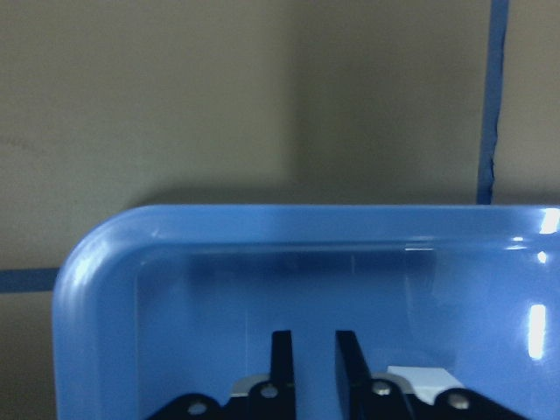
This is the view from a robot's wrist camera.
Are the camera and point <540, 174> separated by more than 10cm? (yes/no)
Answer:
yes
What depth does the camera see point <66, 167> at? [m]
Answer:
0.166m
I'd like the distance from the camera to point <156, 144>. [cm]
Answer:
17.2cm
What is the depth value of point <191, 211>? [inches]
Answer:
5.6in
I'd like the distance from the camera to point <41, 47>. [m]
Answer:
0.159m
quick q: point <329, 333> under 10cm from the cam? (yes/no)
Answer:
no
